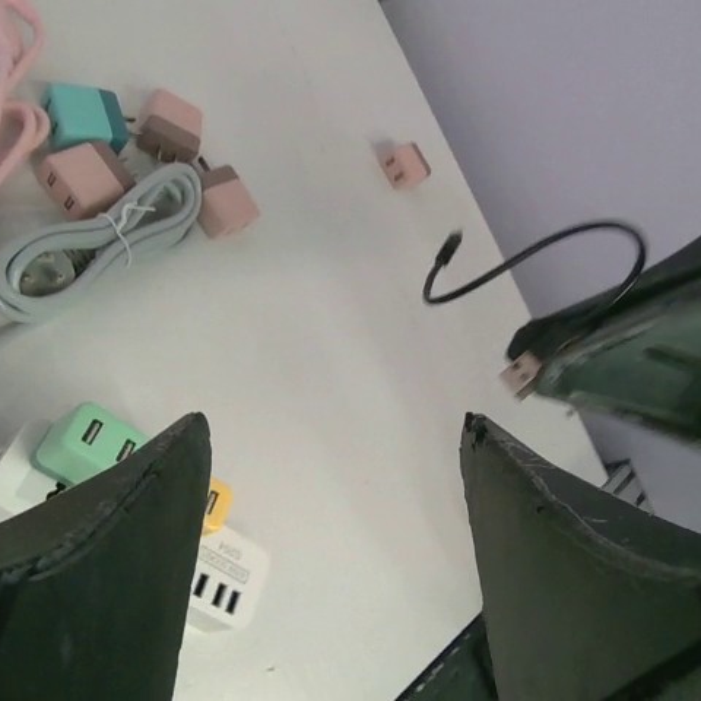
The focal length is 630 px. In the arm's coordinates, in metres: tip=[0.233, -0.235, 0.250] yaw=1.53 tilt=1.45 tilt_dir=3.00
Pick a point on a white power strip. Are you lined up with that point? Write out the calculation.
White power strip: pixel (232, 562)
Where the gripper would land if lowered straight down: (23, 580)
Gap right in the picture ≈ 0.100 m
Gap up in the picture ≈ 0.018 m
Picture right, in the arm's axes = (cos(yaw), sin(yaw)) = (cos(1.53), sin(1.53)) = (0.041, 0.999)
Picture up, in the arm's axes = (-sin(yaw), cos(yaw)) = (-0.999, 0.041)
Move = gap right · picture right + gap up · picture up = 0.100 · (0.041, 0.999) + 0.018 · (-0.999, 0.041) = (-0.014, 0.101) m
New position = tip + move = (0.233, -0.235) + (-0.014, 0.101) = (0.219, -0.134) m
Distance to move = √((-0.014)² + 0.101²) = 0.102 m
Lined up (within 0.02 m)? 0.102 ≥ 0.02, so no
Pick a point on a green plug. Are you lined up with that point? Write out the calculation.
Green plug: pixel (91, 438)
Where the gripper would land if lowered straight down: (23, 580)
Gap right in the picture ≈ -0.005 m (measured parallel to the ground, though from here the point appears right of the landing spot)
Gap up in the picture ≈ 0.050 m
Picture right, in the arm's axes = (cos(yaw), sin(yaw)) = (cos(1.53), sin(1.53)) = (0.041, 0.999)
Picture up, in the arm's axes = (-sin(yaw), cos(yaw)) = (-0.999, 0.041)
Move = gap right · picture right + gap up · picture up = -0.005 · (0.041, 0.999) + 0.050 · (-0.999, 0.041) = (-0.050, -0.003) m
New position = tip + move = (0.233, -0.235) + (-0.050, -0.003) = (0.183, -0.238) m
Distance to move = √((-0.050)² + (-0.003)²) = 0.050 m
Lined up (within 0.02 m)? 0.050 ≥ 0.02, so no
